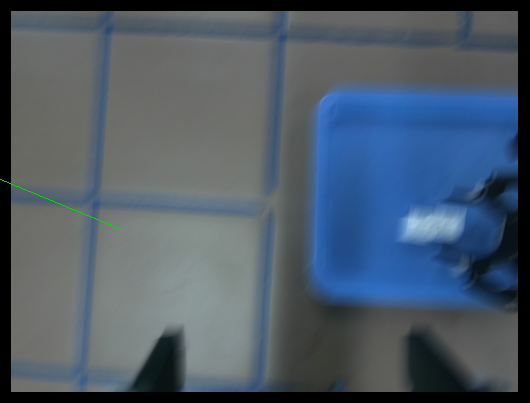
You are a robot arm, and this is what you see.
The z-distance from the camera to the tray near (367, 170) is 489mm.
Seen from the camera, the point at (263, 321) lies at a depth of 492mm.
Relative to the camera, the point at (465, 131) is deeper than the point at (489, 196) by 79mm.
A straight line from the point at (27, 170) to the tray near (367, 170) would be 467mm long.
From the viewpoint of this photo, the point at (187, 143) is 501mm away.
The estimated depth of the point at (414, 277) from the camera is 486mm.
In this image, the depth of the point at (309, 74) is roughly 496mm.
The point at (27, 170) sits 508mm from the camera.
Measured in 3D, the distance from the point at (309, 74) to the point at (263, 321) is 338mm.
